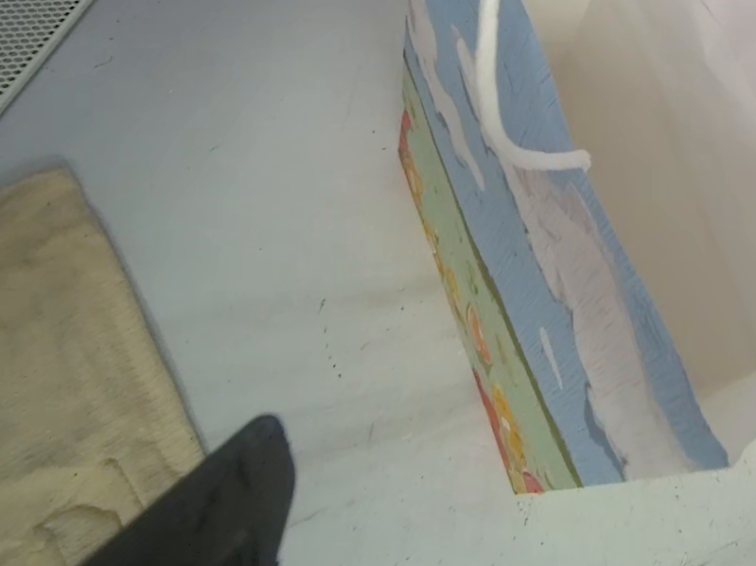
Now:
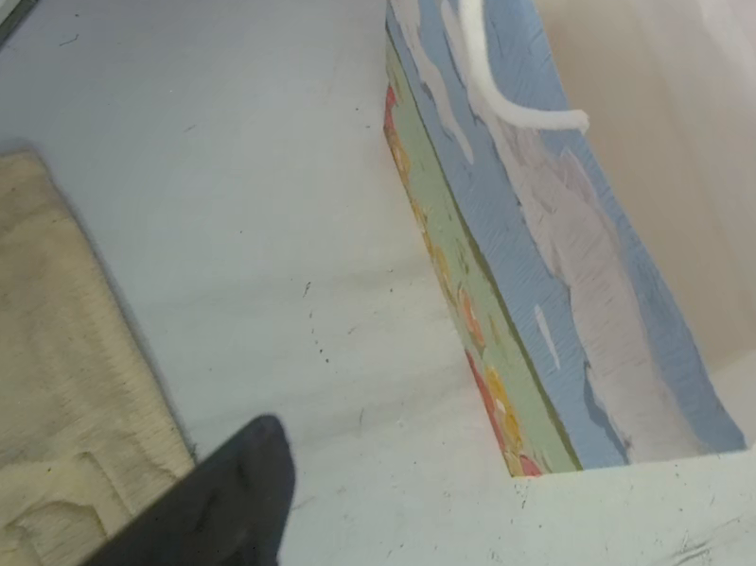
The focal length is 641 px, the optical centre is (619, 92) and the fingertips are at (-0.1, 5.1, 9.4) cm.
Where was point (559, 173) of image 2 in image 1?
[563, 205]
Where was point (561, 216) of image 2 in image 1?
[565, 245]
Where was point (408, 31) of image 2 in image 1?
[425, 63]
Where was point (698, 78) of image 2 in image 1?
[700, 110]
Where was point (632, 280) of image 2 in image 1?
[628, 307]
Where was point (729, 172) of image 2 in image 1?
[729, 201]
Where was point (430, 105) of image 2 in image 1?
[444, 133]
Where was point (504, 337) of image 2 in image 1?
[510, 357]
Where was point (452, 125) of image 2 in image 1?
[465, 153]
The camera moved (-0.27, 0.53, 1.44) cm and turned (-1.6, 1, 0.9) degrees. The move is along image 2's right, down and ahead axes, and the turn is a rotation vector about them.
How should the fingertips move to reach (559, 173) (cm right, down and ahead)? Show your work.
Match in image 1: (563, 205)
Lens distortion: small, but non-square pixels can throw off triangulation
Estimated depth ≈ 16.3 cm
Right of the camera ≈ -1.5 cm
Down from the camera ≈ 1.9 cm
Offset = (right, down, depth) − fingertips = (-1.5, 1.9, 16.3) − (-0.1, 5.1, 9.4) = (-1.4, -3.2, 6.9) cm
Between the fingers? no
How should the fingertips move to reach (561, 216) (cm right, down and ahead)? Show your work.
Match in image 1: (565, 245)
Lens distortion: small, but non-square pixels can throw off triangulation
Estimated depth ≈ 17.3 cm
Right of the camera ≈ -1.6 cm
Down from the camera ≈ 3.1 cm
Offset = (right, down, depth) − fingertips = (-1.6, 3.1, 17.3) − (-0.1, 5.1, 9.4) = (-1.5, -2.0, 7.9) cm
Between the fingers? no
